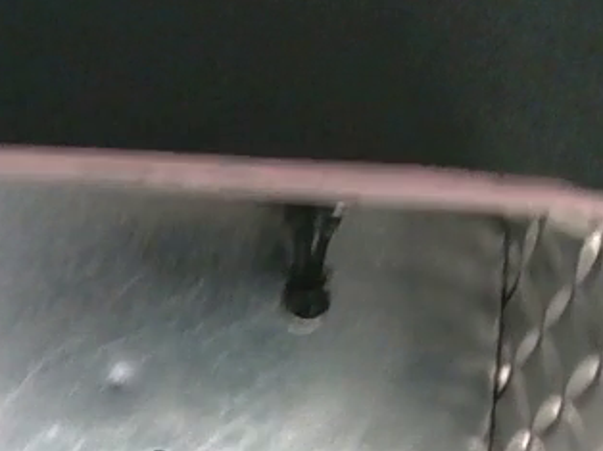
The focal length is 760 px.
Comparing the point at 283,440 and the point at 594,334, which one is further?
the point at 283,440

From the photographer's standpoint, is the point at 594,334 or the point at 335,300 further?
the point at 335,300

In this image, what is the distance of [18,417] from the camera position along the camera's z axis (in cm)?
12.5

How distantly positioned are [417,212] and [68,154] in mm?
61

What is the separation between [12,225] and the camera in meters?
0.123

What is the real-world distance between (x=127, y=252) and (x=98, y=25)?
0.038 meters

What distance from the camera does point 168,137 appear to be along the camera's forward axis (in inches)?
4.98

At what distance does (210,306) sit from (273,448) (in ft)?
0.092

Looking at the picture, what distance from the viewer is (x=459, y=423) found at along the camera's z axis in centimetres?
13.9

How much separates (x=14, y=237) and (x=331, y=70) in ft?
0.197

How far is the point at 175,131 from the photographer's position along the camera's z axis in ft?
0.415

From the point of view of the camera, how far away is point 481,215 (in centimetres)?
13.6

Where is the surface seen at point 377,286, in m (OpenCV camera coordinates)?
(0.013, 0.011, 0.134)

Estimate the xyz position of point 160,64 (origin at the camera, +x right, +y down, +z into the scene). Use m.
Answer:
(-0.023, -0.027, 0.125)

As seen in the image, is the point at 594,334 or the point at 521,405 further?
the point at 521,405

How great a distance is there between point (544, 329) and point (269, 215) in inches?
1.93

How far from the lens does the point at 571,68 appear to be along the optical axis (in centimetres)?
13.6

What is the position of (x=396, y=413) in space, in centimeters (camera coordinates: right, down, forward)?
(1.7, 3.4, 13.7)

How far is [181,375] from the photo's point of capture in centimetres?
12.9

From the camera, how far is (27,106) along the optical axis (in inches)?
4.82
